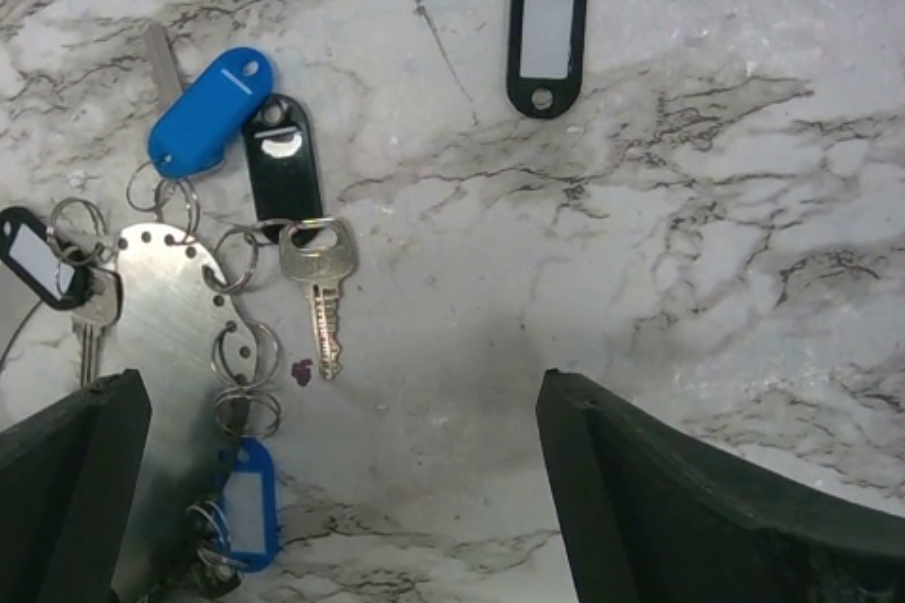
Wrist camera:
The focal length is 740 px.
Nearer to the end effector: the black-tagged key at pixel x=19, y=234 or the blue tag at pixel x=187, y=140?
the blue tag

